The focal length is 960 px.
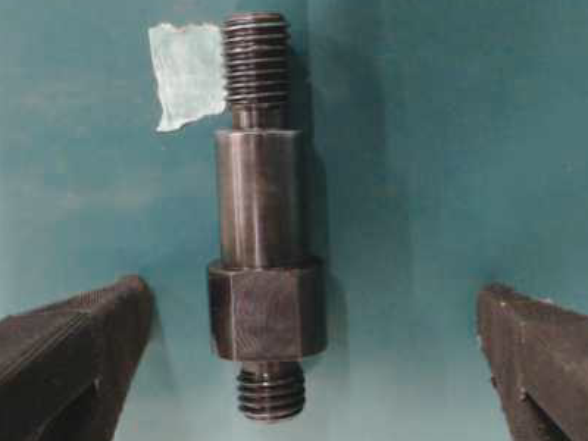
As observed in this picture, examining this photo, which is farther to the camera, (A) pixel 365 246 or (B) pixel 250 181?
(A) pixel 365 246

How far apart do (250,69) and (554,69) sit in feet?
0.170

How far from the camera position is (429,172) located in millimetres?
163

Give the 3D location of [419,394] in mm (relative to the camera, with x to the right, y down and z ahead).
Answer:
(23, 32, 172)

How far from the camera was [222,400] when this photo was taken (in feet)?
0.558

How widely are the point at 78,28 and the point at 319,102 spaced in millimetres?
41

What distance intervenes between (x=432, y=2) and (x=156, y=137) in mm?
50

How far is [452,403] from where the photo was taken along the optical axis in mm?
173

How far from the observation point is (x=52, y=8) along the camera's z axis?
0.516 feet

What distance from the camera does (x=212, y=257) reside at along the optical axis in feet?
0.538

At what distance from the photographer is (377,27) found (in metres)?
0.158

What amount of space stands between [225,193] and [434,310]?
0.154 ft

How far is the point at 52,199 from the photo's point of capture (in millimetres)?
163

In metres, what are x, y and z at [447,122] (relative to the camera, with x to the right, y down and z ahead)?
(0.026, -0.016, 0.161)

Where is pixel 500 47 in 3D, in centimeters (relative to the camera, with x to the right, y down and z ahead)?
(3.4, -2.8, 15.7)

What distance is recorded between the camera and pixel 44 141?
0.161 meters

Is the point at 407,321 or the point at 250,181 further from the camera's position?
the point at 407,321

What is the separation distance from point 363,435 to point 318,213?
4.3cm

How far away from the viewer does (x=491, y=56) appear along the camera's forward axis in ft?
0.518
